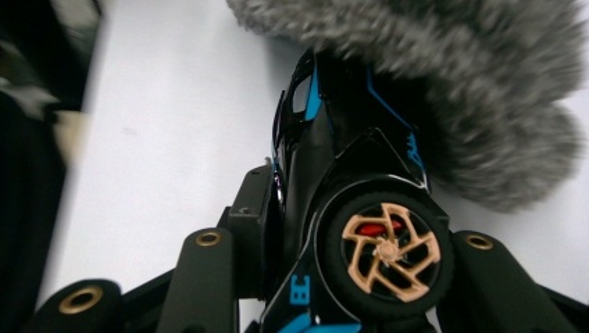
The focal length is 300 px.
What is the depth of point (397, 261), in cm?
6.1
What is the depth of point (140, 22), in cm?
18.9
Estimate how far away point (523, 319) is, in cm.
4.8
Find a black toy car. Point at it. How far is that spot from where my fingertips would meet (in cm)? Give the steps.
Where the fingertips would meet: pixel (318, 184), depth ~ 11.2 cm
Black toy car: pixel (367, 260), depth ~ 6.2 cm
Forward = object depth - fingertip depth = 6.2 - 11.2 = -5.0 cm
Right of the fingertips ~ 0.6 cm
Down from the fingertips ~ 1.3 cm
Total distance = sqrt(forward**2 + right**2 + down**2) = sqrt((-5.0)**2 + 0.6**2 + 1.3**2) = 5.2 cm
